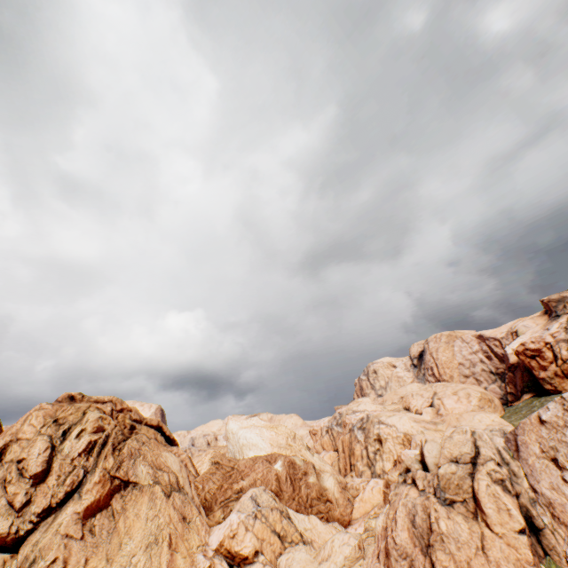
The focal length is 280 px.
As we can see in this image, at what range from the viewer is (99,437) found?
3403 cm

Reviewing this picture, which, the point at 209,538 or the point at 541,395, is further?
the point at 541,395

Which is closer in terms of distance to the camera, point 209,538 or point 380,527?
point 380,527

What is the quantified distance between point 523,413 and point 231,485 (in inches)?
2428

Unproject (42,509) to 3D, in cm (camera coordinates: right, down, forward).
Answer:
(-2376, 2219, 2791)

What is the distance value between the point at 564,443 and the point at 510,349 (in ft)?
244

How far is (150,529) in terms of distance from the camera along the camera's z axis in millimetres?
30453

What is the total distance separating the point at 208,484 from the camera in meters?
42.0

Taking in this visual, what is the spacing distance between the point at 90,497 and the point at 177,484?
11.3m

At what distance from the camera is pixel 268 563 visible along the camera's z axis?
31203 millimetres

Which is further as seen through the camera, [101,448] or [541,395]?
[541,395]

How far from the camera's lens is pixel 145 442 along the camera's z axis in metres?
38.8

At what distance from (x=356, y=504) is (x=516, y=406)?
46957mm

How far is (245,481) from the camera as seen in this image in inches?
1633

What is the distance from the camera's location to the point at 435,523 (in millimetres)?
18422

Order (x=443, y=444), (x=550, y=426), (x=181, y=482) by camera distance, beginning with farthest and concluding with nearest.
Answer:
(x=181, y=482), (x=443, y=444), (x=550, y=426)

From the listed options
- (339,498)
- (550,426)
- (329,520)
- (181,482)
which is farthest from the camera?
(339,498)

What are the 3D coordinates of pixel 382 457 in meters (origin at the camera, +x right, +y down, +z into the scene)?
(20.69, 36.60, 59.91)

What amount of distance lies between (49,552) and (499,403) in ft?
278

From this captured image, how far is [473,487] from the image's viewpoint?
18.2 metres

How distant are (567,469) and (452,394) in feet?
207

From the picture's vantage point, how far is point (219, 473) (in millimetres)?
44031

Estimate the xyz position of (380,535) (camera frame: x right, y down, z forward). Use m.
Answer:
(7.41, 19.35, 21.84)
